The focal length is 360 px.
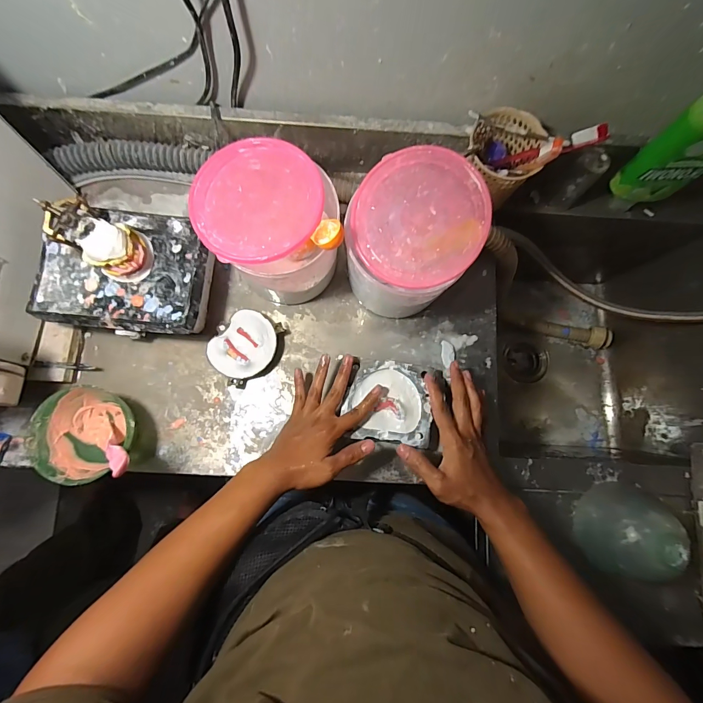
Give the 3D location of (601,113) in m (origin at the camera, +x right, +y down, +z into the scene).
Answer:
(0.342, -0.325, 0.496)

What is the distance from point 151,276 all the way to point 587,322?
926 millimetres

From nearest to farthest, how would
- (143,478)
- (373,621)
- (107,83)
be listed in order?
(373,621) → (107,83) → (143,478)

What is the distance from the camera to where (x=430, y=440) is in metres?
0.51

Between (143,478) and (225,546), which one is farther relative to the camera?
(143,478)

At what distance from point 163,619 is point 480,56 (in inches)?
27.26

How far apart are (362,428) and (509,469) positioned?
23.3 cm

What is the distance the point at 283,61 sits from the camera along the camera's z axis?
45.5cm

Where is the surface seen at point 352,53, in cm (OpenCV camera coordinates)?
(0.1, -36.8, 44.7)

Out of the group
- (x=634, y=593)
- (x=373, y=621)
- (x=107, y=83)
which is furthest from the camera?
(x=634, y=593)

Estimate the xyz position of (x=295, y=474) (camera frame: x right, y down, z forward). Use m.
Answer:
(-0.069, 0.151, 0.445)

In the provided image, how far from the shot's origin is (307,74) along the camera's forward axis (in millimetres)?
474

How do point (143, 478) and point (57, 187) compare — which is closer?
point (57, 187)

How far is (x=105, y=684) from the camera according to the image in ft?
0.95

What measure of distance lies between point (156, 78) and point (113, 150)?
0.425ft

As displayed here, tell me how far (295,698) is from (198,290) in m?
0.44

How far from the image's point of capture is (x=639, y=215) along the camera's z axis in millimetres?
613

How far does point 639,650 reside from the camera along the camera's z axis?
33.7 cm

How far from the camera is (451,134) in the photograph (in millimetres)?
518

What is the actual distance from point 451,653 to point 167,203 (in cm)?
67.9

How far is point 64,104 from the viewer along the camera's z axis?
1.644 ft

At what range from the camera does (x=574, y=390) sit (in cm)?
84.8

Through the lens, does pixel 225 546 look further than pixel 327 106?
No
